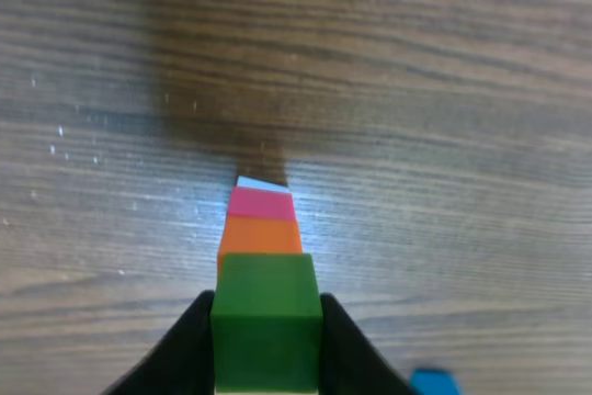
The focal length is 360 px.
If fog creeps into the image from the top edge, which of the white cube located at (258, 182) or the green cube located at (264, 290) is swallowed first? the white cube
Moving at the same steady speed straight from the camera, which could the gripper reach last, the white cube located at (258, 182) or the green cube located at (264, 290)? the white cube
